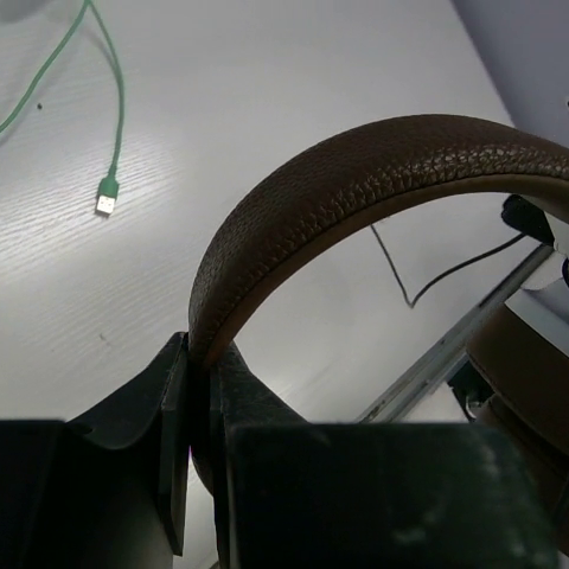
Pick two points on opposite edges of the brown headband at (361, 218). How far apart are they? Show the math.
True size ≈ 9.0 cm
Edges: (197, 275), (565, 148)
Apparent size = √((565 - 197)² + (275 - 148)²) = 389 px
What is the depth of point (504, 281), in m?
0.59
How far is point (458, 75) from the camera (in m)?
0.63
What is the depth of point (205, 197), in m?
0.41
